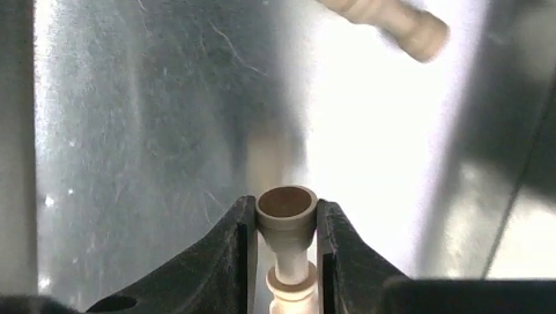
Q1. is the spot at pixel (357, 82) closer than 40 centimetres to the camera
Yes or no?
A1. yes

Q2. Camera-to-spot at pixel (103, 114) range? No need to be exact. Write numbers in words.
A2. fifteen centimetres

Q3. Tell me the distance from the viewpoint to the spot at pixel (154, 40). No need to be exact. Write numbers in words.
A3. fourteen centimetres

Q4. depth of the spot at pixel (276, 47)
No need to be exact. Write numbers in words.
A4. fifteen centimetres

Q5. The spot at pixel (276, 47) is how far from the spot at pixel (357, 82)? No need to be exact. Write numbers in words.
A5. three centimetres

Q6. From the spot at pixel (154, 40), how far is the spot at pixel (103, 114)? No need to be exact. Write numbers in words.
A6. three centimetres

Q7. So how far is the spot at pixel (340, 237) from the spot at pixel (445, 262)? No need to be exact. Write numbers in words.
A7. eleven centimetres

